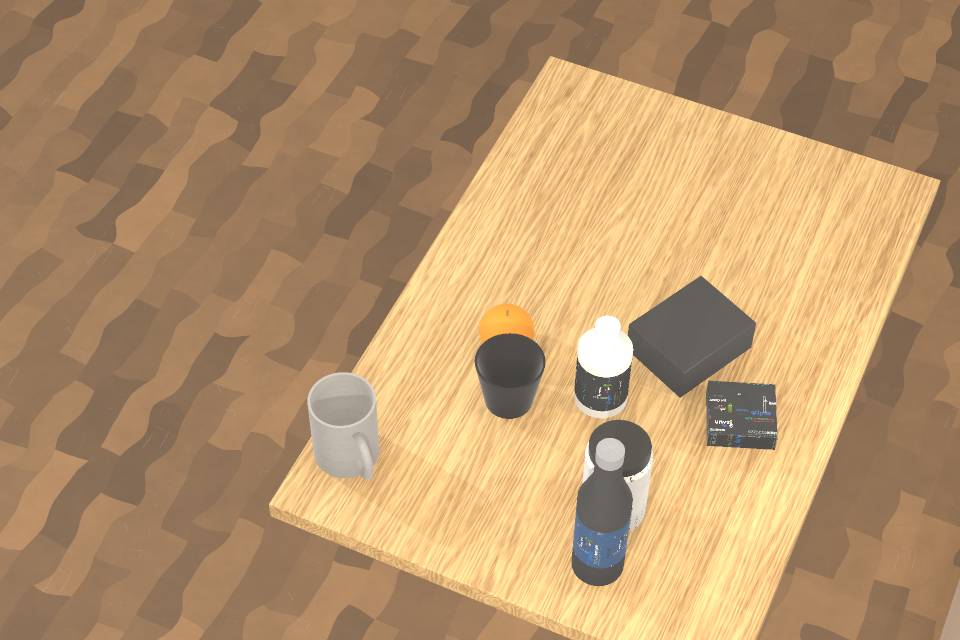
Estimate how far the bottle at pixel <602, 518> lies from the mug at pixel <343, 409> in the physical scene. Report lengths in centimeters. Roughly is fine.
38 centimetres.
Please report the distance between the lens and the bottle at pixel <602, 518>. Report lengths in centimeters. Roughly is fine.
188 centimetres.
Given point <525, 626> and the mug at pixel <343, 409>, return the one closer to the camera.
The mug at pixel <343, 409>.
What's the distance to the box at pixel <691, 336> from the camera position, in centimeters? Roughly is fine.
215 centimetres.
